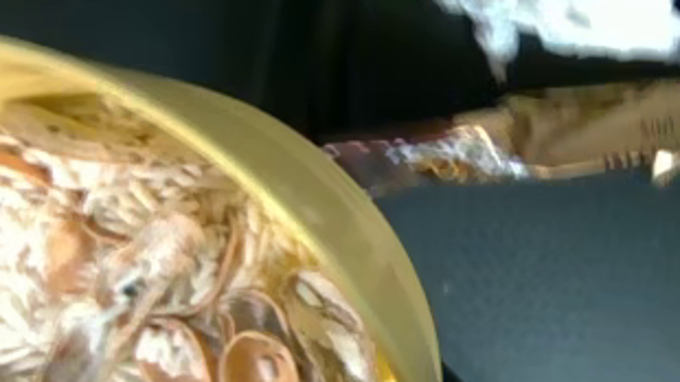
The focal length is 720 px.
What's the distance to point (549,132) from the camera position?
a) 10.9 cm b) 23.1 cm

b

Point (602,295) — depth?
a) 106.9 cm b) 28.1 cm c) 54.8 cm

b

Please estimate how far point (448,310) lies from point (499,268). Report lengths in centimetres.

2.5 cm

